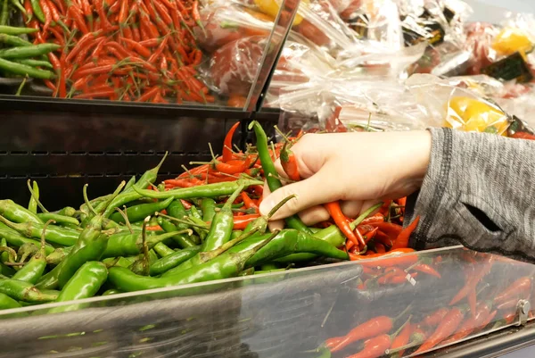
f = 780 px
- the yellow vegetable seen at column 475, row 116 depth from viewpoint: 103 centimeters
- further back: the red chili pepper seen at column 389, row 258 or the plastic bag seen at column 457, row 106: the plastic bag
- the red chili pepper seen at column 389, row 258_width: 1 centimeter
